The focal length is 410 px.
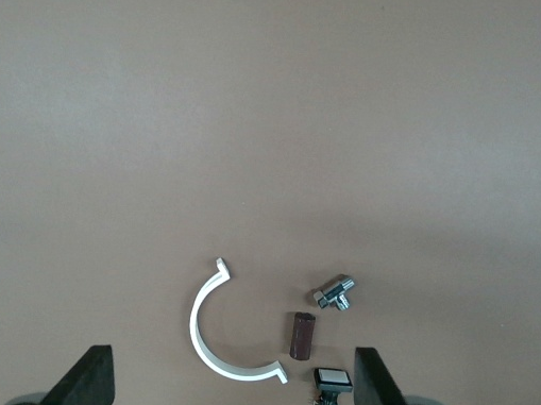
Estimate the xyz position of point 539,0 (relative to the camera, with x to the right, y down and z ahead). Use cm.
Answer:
(36.2, -27.2, 57.0)

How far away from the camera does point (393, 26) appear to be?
55.8cm

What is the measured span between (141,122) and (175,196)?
0.11 m

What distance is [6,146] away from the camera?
535mm

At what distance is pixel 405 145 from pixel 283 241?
0.22 m

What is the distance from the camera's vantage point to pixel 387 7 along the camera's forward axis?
55.5 centimetres

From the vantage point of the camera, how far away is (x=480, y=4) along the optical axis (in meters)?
0.56

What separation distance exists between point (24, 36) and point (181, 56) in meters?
0.20

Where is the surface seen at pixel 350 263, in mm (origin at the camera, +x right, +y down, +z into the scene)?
(113, 86, 587)

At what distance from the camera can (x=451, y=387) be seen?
61.9cm

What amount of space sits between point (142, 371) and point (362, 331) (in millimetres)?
324

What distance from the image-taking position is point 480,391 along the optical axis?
0.62 metres

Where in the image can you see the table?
(232, 391)

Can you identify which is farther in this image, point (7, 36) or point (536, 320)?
point (536, 320)

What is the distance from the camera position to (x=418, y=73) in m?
0.57

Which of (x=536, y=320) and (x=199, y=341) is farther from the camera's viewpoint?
(x=536, y=320)

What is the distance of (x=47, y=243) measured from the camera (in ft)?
1.81

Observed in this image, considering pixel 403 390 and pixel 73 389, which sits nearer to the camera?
pixel 73 389
